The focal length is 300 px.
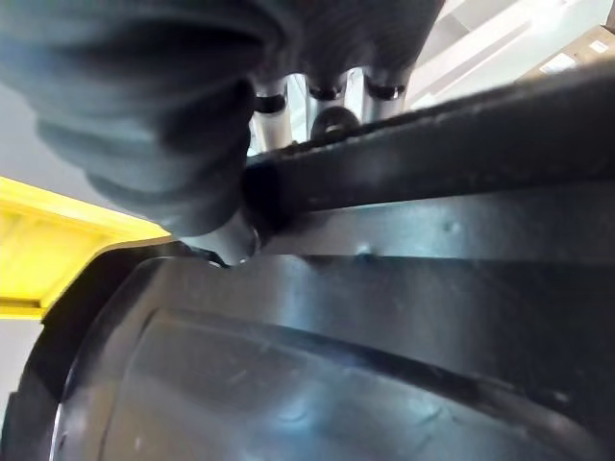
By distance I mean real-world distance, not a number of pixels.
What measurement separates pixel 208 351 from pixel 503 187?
0.351 ft

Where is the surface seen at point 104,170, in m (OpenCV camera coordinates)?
(-0.040, -0.016, 0.065)

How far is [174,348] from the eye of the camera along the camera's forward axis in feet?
0.409

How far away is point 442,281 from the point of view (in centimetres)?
7.5

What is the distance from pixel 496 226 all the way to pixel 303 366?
6.3 centimetres

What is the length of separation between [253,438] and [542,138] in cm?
10.8

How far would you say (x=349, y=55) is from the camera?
0.095 meters

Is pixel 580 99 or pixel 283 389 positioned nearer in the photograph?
pixel 580 99

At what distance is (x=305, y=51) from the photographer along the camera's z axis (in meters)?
0.088

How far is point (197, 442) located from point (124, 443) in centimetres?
6.6

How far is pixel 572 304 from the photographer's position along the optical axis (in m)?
0.060

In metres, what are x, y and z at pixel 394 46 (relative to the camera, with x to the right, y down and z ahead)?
(0.030, -0.059, 0.091)

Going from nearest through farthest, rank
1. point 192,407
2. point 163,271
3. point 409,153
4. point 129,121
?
point 129,121 < point 409,153 < point 192,407 < point 163,271

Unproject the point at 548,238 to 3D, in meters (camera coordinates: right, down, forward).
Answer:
(0.055, -0.001, 0.065)

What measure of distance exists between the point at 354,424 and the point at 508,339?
0.042 meters

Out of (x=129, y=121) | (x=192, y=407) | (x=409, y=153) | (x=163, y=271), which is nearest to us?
(x=129, y=121)

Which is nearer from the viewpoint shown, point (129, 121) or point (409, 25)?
point (129, 121)

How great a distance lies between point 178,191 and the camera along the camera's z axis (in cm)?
6.9

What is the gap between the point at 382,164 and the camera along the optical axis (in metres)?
0.081

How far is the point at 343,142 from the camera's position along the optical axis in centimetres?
8.1

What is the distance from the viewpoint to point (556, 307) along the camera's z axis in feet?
0.203

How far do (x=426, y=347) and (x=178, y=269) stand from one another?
0.378ft

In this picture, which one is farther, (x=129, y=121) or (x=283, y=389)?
(x=283, y=389)
